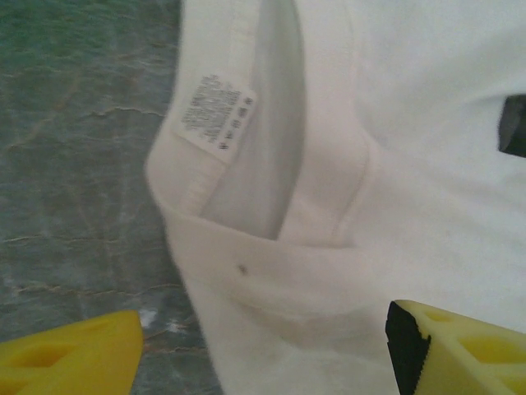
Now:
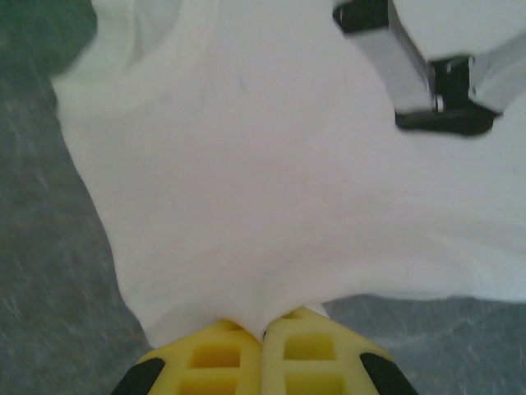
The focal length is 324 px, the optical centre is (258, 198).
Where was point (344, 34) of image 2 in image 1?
out of view
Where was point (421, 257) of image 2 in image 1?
out of view
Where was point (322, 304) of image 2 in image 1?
out of view
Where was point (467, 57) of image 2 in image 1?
out of view
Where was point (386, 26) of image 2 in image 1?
out of view
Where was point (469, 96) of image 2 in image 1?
out of view
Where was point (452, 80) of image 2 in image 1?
out of view
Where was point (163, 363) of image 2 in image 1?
on the gripper
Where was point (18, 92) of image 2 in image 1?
out of view
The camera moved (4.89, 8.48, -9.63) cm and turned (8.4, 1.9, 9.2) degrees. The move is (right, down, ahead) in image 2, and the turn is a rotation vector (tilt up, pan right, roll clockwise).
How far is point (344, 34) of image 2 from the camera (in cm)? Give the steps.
Match in image 1: out of view, so can't triangulate
Depth: about 23.3 cm
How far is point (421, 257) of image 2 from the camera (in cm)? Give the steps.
Match in image 1: out of view, so can't triangulate
Depth: about 22.7 cm
